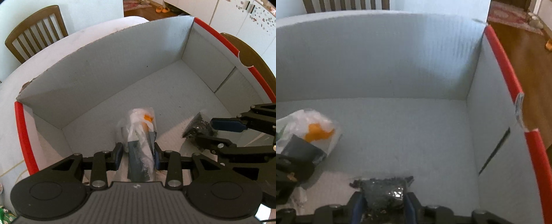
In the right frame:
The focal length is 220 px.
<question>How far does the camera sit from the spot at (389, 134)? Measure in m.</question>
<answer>0.232 meters</answer>
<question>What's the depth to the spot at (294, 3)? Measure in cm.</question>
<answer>101.6 centimeters</answer>
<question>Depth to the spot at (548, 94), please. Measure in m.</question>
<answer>1.461 meters</answer>
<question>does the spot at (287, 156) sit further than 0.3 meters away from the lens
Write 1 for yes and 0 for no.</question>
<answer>0</answer>
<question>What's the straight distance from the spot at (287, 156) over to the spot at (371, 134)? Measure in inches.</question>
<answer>4.0 inches</answer>
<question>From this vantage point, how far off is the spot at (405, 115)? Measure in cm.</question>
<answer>25.0 centimeters</answer>
